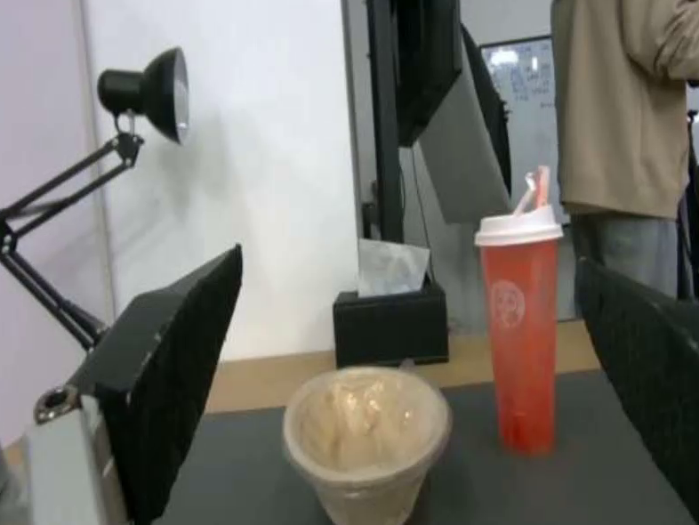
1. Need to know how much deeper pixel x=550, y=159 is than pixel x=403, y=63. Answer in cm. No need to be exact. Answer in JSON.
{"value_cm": 189}
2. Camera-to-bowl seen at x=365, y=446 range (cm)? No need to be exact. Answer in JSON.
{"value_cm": 44}
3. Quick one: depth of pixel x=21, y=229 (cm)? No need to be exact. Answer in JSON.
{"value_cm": 75}
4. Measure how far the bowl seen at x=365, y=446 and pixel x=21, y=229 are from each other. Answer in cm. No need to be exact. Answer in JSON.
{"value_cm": 67}
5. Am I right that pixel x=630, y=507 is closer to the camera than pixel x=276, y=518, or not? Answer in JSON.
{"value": true}
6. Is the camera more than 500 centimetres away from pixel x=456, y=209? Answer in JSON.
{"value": false}
